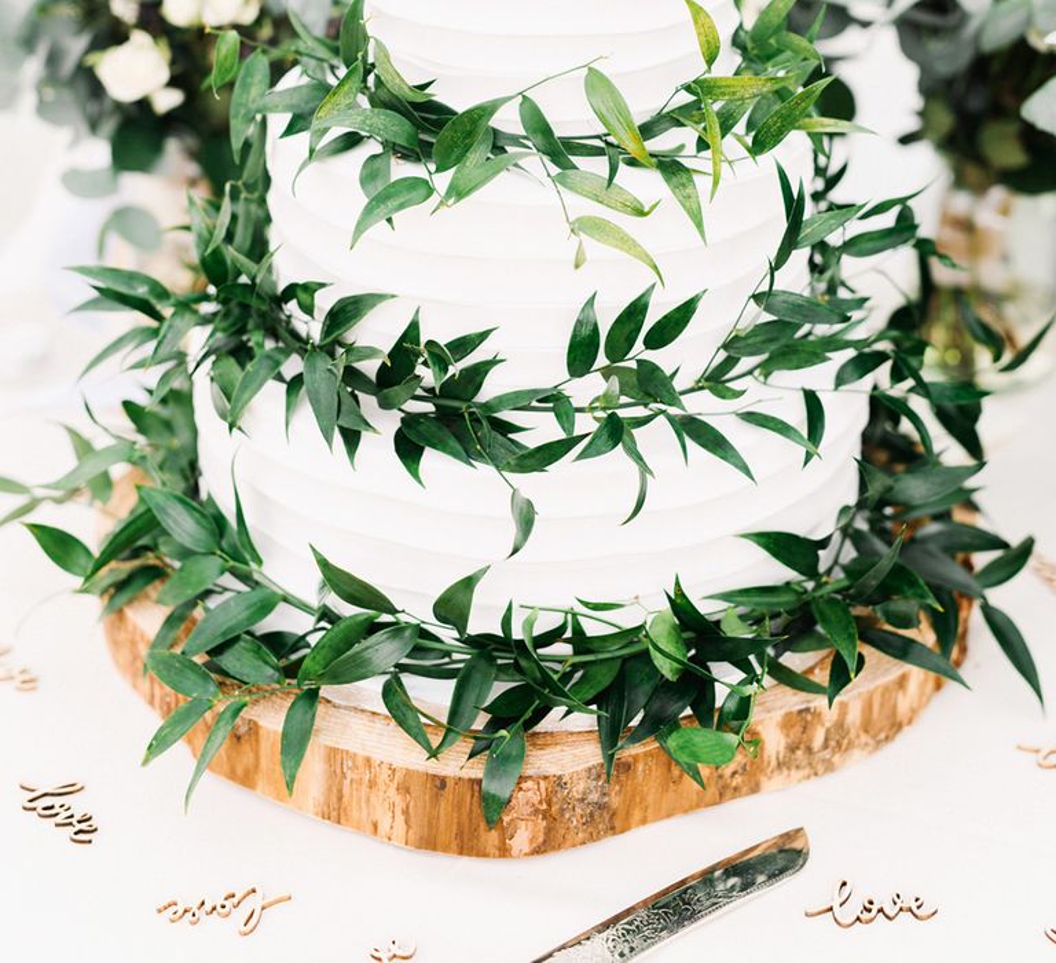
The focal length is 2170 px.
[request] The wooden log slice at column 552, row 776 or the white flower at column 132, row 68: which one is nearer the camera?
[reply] The wooden log slice
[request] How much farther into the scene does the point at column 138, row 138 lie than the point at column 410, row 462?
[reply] About 42.8 centimetres
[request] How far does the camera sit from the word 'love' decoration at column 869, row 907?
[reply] About 87.8 centimetres
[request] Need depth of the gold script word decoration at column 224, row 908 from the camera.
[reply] About 86.9 centimetres
